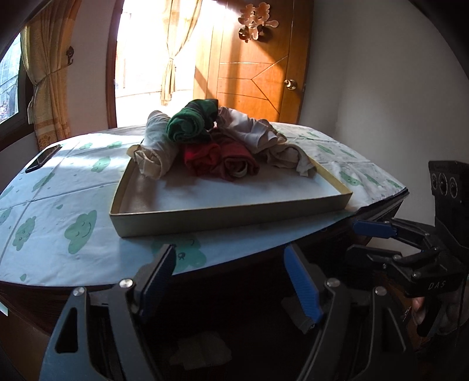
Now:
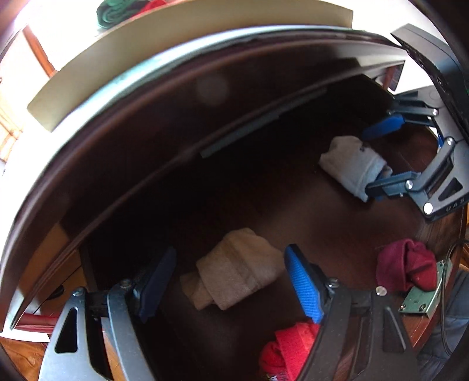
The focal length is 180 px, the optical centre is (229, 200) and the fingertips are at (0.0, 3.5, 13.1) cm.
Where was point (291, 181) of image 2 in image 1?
[258, 311]
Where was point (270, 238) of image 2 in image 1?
[228, 341]
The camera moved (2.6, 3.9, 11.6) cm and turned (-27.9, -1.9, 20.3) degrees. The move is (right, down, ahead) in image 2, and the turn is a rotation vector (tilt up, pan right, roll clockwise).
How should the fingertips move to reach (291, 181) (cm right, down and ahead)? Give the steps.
Same point in image 1: (258, 311)
Lens distortion: too large to triangulate
Depth ≈ 19.2 cm
Right of the camera ≈ 6.9 cm
Down from the camera ≈ -2.2 cm
Offset = (right, down, depth) - fingertips = (6.9, -2.2, 19.2) - (0.0, 3.5, 13.1) = (6.9, -5.7, 6.1) cm
Would the fingertips close on that exact spot? no
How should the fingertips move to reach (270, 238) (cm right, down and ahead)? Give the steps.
Same point in image 1: (228, 341)
Lens distortion: too large to triangulate
Depth ≈ 16.6 cm
Right of the camera ≈ 3.9 cm
Down from the camera ≈ 3.6 cm
Offset = (right, down, depth) - fingertips = (3.9, 3.6, 16.6) - (0.0, 3.5, 13.1) = (3.9, 0.1, 3.5) cm
Would the fingertips close on that exact spot? no
